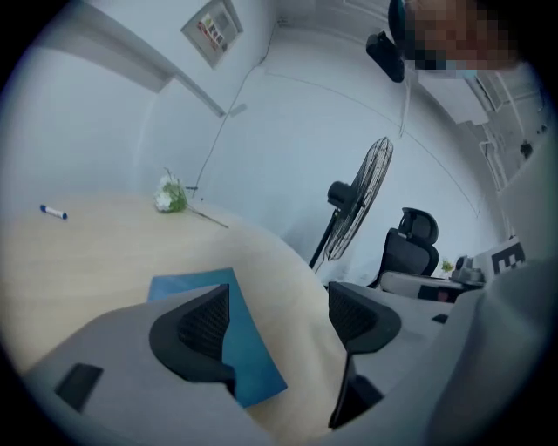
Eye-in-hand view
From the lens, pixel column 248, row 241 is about 47 centimeters away.
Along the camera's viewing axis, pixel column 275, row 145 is 121 centimeters out.
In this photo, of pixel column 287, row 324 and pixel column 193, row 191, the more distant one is pixel column 193, row 191.
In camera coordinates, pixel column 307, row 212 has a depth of 136 centimeters.
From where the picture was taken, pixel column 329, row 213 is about 134 centimeters away.
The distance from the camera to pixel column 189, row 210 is 51 centimeters.
